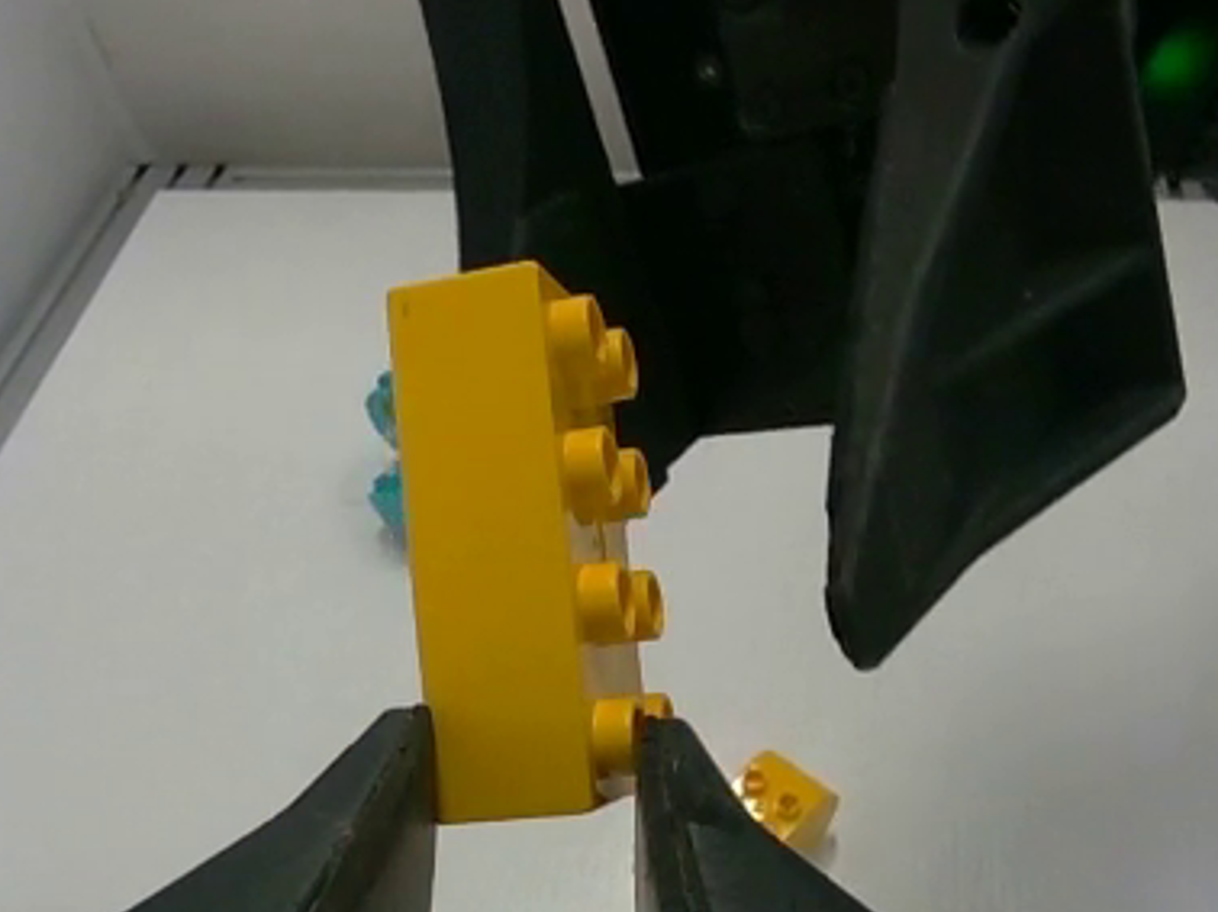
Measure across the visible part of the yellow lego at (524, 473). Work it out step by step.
Real size ≈ 6.3 cm
Edges: (504, 269), (558, 814)
Apparent size = √((558 - 504)² + (814 - 269)²) = 548 px
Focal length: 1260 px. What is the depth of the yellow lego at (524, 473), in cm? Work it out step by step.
Distance = focal length · real size / apparent size = 1260 · 6.3 / 548 = 14.5 cm
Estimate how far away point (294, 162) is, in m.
0.916
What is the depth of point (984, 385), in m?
0.167
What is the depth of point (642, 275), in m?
0.226
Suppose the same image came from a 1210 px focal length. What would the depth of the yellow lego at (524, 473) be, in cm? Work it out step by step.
Distance = focal length · real size / apparent size = 1210 · 6.3 / 548 = 13.9 cm
